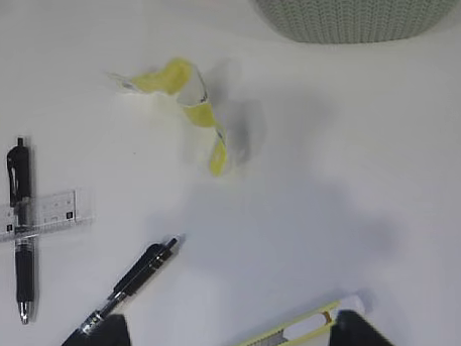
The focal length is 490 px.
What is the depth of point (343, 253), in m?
0.326
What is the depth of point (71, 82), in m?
0.410
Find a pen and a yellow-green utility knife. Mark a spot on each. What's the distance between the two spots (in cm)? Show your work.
Pen: at (19, 174), depth ≈ 39.1 cm
Yellow-green utility knife: at (311, 325), depth ≈ 30.9 cm
Gap across the image ≈ 23.9 cm
Depth gap = 39.1 - 30.9 = 8.2 cm
Straight-line distance = √(gap across the image² + depth gap²) = √(23.9² + 8.2²) = 25.3 cm
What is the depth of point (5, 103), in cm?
42.1
